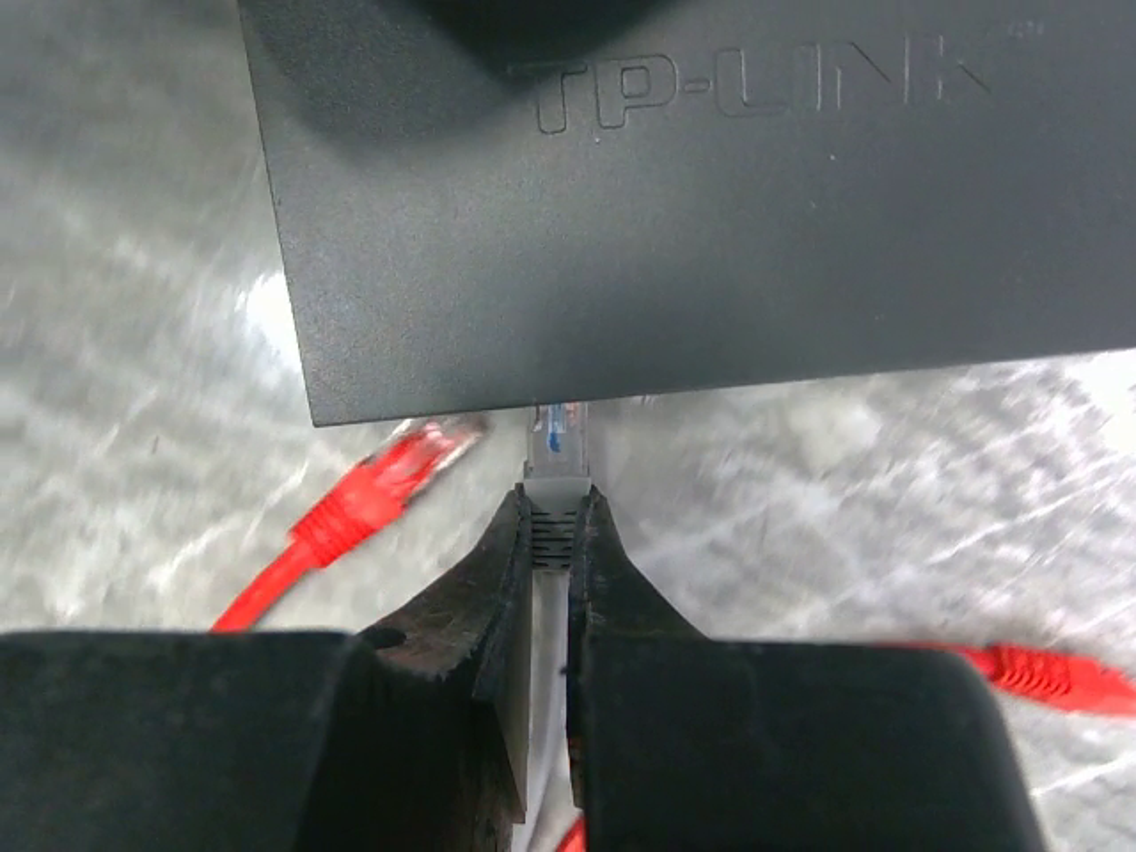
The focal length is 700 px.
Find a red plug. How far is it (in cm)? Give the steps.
Position in the image: (377, 489)
Edges: (321, 499), (362, 541)
Size in pixels = sqrt((362 - 321)^2 + (541 - 499)^2) = 59 px
Physical size ≈ 1.2 cm
Distance = focal length * physical size / size in pixels = 700 * 1.2 / 59 = 14.2 cm
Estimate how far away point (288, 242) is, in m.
0.12
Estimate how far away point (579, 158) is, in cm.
11.3
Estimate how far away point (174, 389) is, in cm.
14.3
